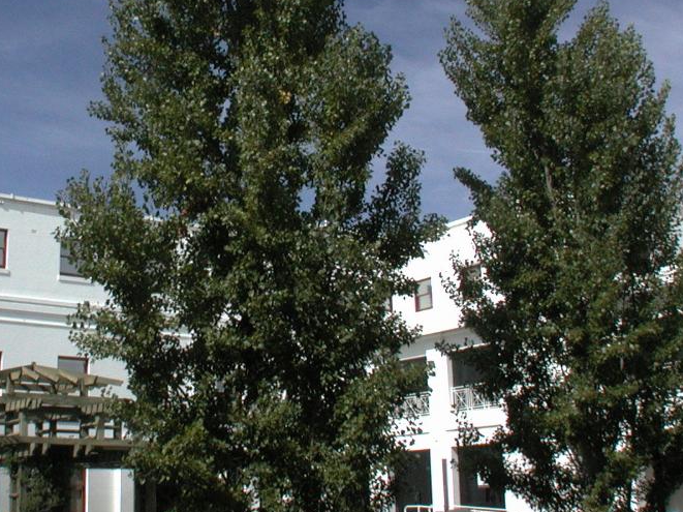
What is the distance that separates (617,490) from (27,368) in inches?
484

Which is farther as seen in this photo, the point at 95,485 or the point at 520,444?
the point at 95,485

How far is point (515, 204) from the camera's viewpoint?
58.4ft

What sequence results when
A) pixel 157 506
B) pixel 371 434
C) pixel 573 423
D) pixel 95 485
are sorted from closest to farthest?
1. pixel 371 434
2. pixel 573 423
3. pixel 157 506
4. pixel 95 485

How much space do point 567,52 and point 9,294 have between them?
1847 centimetres

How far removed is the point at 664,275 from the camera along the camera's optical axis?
1795 cm

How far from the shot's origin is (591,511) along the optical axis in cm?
1647

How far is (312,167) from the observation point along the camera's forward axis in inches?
529

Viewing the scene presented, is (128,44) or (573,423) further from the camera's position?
(573,423)

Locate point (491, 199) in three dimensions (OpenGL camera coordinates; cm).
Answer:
(245, 95, -1791)

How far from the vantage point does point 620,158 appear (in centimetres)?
1766

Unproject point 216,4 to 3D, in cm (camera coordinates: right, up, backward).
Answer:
(-169, 340, -1423)

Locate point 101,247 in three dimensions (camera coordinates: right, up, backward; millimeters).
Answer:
(-2989, 100, -13175)

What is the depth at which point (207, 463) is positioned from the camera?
492 inches

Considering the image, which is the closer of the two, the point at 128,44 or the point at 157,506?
the point at 128,44

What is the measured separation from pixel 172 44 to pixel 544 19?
714 cm

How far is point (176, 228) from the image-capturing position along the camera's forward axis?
13516 mm

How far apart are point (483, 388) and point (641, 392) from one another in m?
2.57

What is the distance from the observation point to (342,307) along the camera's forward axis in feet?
43.0

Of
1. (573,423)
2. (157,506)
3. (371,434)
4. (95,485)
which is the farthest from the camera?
(95,485)

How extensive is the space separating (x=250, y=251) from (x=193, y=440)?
2332mm

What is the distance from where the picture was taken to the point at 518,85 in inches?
717

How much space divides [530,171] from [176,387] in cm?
760
